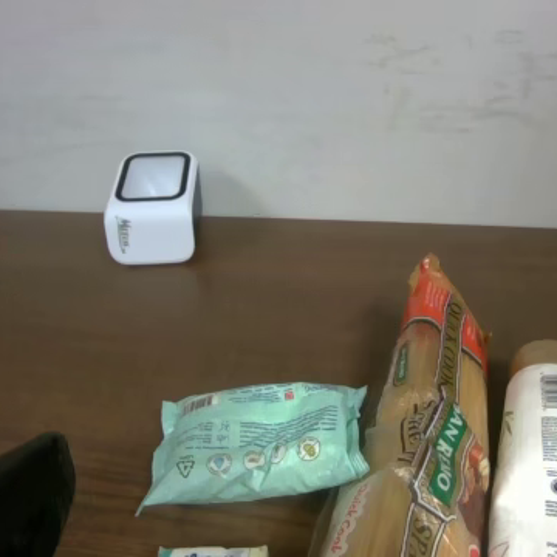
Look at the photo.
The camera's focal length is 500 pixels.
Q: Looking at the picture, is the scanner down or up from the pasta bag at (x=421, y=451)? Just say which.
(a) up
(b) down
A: a
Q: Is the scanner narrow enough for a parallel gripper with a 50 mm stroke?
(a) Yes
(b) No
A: b
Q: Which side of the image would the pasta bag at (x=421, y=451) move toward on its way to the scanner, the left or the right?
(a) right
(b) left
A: b
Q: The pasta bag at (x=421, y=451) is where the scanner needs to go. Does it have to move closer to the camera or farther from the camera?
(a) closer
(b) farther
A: a
